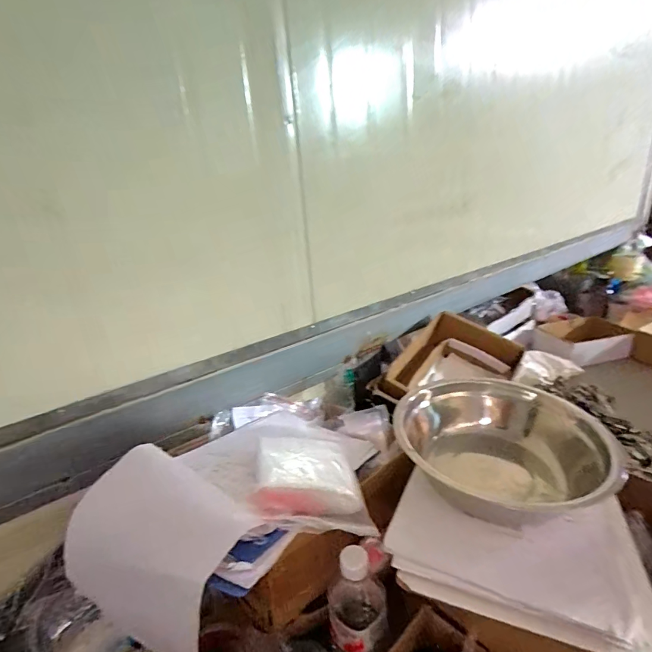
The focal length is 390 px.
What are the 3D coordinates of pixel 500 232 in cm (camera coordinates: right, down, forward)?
(51.0, -27.4, 113.1)

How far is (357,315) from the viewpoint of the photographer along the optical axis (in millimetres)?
818

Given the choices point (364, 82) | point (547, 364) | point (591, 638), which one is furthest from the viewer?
point (547, 364)

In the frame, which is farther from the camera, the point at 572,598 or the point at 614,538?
the point at 614,538

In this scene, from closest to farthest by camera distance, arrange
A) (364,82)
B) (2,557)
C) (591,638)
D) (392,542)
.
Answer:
(591,638) < (392,542) < (2,557) < (364,82)

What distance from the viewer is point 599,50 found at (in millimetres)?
1288

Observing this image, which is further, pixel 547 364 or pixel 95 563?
pixel 547 364

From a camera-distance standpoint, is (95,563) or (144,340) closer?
(95,563)

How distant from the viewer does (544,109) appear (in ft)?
3.792

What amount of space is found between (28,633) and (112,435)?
0.272 m

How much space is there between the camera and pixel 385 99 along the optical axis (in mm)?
844

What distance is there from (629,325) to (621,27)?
1007mm

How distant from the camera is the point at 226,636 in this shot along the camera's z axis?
0.509 meters

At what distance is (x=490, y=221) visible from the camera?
1.080 metres

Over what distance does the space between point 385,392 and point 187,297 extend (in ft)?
1.414

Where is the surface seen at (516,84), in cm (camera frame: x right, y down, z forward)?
(51.8, -65.7, 105.3)

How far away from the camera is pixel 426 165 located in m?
0.855

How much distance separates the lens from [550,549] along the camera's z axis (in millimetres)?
401

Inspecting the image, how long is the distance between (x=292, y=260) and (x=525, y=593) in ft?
1.756

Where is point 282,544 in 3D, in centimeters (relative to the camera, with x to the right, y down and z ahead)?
(-4.6, 22.9, 40.5)

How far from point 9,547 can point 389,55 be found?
1030 millimetres

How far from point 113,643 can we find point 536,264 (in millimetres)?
1330

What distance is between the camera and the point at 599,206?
4.963 feet
